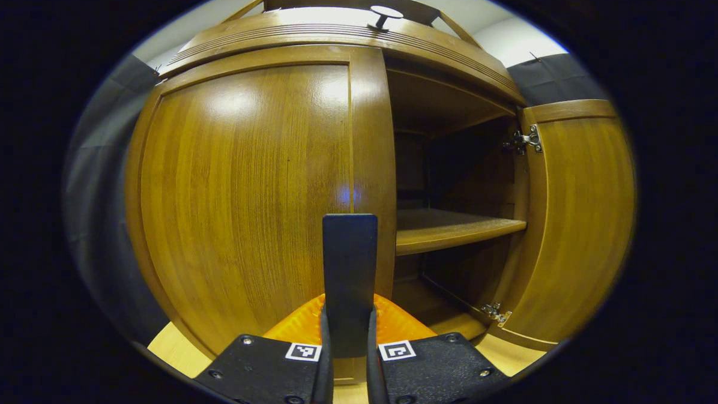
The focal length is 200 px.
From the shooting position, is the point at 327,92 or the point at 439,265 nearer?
the point at 327,92

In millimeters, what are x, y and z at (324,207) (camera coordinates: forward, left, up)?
(140, 25, -5)

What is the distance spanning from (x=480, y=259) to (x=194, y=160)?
51.9 cm

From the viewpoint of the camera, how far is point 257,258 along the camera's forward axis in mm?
129

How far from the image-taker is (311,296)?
140 mm

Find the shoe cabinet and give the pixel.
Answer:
(301,36)

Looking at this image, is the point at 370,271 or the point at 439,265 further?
the point at 439,265

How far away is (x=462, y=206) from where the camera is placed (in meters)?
0.389

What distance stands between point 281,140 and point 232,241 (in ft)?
0.318

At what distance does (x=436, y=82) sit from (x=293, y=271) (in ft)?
0.866

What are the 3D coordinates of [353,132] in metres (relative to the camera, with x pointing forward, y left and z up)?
(0.138, 0.004, 0.061)

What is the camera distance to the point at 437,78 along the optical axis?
0.164 meters

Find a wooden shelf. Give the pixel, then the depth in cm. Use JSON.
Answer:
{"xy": [454, 228], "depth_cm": 23.0}

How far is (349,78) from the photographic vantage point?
135 mm

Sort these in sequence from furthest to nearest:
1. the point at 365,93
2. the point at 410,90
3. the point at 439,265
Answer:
the point at 439,265, the point at 410,90, the point at 365,93

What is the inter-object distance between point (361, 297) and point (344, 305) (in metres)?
0.013

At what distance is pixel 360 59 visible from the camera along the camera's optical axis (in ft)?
0.441

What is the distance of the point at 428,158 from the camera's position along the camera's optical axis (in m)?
0.479

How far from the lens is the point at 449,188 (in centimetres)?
42.5
